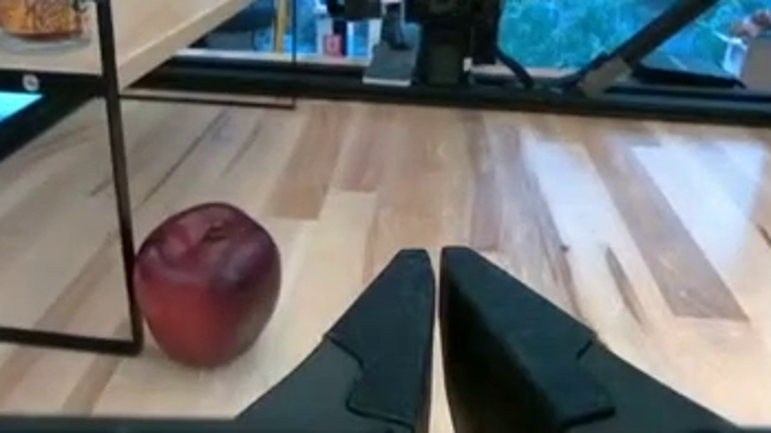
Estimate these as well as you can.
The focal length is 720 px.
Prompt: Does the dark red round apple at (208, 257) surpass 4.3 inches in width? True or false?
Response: False

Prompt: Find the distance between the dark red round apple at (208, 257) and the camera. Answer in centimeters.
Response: 33.1

